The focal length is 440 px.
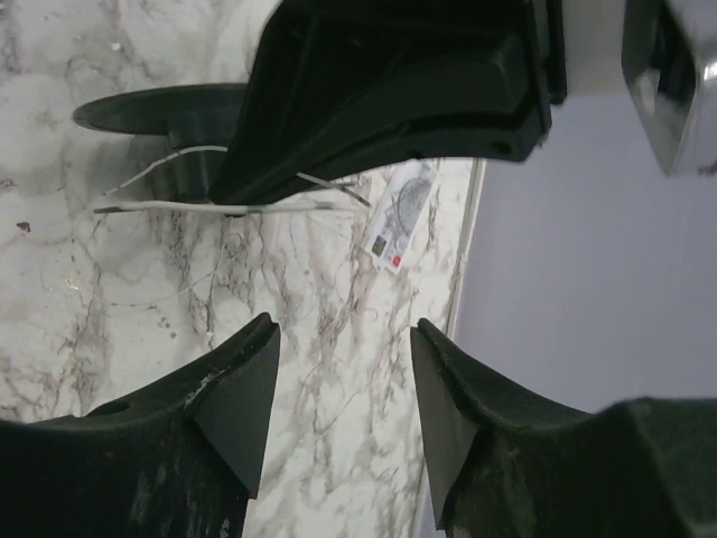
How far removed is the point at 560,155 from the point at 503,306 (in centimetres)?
24.9

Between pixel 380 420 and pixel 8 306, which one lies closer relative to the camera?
pixel 8 306

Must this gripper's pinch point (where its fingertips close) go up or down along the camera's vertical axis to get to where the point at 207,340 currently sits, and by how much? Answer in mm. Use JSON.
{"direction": "down", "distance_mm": 52}

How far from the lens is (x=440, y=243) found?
698 mm

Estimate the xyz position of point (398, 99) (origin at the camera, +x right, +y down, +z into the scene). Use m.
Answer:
(0.011, -0.054, 0.136)

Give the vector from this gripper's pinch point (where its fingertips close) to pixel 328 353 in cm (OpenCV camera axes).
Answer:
(-3.7, 8.6, 41.9)

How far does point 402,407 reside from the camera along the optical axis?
26.58 inches

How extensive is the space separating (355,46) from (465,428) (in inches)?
5.04

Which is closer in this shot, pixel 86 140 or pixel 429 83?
pixel 429 83

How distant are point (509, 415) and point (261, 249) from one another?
446 millimetres

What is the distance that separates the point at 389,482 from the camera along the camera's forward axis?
0.67m

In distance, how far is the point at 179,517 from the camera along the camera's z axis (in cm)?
7.1

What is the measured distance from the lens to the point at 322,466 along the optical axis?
1.900 feet

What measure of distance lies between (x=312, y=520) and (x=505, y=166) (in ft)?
2.01

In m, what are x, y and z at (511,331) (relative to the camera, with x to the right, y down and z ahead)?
(0.233, 0.092, 0.685)

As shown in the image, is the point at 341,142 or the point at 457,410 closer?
the point at 457,410

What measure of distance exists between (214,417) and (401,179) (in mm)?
568

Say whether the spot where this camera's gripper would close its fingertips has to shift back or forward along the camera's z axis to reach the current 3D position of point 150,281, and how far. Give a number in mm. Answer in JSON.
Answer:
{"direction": "forward", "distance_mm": 268}

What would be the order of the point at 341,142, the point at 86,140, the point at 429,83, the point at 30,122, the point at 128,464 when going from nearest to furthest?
the point at 128,464 < the point at 429,83 < the point at 341,142 < the point at 30,122 < the point at 86,140

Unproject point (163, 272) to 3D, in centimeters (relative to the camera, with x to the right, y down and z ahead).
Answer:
(-19.3, 0.1, 42.4)

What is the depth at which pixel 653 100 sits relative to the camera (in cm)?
11.1

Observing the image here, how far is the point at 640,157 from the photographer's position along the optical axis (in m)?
0.59

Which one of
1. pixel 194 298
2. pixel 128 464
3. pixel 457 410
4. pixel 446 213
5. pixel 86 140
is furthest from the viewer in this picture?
pixel 446 213

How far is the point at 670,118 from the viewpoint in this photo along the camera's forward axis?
104mm

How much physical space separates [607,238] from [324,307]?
0.40 metres

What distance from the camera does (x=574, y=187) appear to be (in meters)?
0.65

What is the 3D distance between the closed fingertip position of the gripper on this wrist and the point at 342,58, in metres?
0.09
